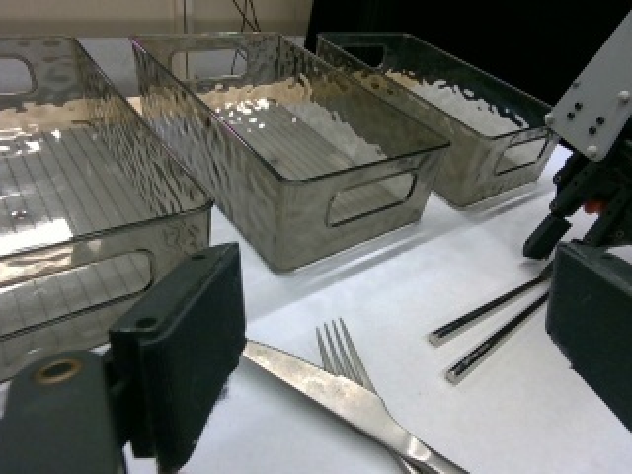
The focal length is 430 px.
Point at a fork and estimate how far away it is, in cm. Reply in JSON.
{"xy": [340, 360], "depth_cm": 25.3}
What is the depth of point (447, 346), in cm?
27.7
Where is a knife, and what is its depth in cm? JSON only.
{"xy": [332, 390], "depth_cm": 22.5}
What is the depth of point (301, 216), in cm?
26.8
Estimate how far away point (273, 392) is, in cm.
22.8
